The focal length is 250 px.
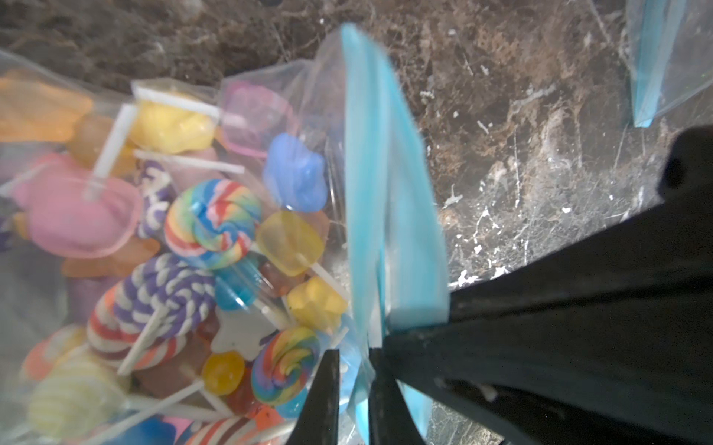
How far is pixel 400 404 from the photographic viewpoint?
6.9cm

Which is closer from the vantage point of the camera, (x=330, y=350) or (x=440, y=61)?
(x=330, y=350)

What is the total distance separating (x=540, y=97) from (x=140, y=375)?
0.748 ft

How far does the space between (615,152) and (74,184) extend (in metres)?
0.308

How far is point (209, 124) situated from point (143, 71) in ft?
0.096

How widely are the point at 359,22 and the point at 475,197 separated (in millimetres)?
103

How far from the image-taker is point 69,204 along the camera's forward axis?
2.63 inches

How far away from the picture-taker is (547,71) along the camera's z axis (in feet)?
0.501

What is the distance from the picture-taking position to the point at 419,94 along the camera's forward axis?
12.3 cm

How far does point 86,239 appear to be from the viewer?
0.225 ft

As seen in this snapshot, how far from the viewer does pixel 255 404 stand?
0.090 m

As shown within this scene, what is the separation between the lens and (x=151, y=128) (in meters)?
0.074

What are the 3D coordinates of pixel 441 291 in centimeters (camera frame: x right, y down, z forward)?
(2.3, 1.7, 6.4)

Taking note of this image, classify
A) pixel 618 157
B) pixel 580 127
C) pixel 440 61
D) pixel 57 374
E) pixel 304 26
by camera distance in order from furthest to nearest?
pixel 618 157 → pixel 580 127 → pixel 440 61 → pixel 304 26 → pixel 57 374

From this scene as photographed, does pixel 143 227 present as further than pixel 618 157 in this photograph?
No

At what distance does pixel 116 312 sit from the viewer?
0.233 feet

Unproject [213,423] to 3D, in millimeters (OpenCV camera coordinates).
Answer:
(-48, 65, 86)
